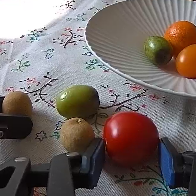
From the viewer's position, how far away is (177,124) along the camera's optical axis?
0.583 feet

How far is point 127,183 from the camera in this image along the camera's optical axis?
14.6 centimetres

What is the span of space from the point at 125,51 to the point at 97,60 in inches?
1.51

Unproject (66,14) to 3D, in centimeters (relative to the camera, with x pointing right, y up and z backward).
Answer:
(-5.2, 13.1, -35.5)

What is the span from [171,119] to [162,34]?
0.13 metres

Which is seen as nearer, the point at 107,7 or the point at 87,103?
the point at 87,103

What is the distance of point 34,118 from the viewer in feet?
0.63

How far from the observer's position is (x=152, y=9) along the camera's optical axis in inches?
11.32

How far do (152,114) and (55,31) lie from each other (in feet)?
0.63

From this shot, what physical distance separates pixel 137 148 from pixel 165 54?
120 mm

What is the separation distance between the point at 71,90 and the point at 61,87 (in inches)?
1.52

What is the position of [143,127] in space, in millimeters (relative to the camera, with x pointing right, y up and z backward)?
(25, -17, -132)

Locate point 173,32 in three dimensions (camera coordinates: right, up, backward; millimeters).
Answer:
(76, 67, -225)

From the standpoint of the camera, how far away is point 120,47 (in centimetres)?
23.2

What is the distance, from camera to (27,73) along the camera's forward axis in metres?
0.24

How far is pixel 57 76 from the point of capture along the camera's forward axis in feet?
0.76

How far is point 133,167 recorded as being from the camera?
156 millimetres

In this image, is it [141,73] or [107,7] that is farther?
[107,7]

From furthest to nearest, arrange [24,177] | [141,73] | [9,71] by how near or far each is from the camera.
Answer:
[9,71] > [141,73] > [24,177]

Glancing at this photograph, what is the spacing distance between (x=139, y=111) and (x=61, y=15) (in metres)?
0.23

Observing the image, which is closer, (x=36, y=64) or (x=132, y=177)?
(x=132, y=177)

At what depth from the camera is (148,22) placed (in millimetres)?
277

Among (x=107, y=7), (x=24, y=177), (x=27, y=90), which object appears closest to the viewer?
(x=24, y=177)
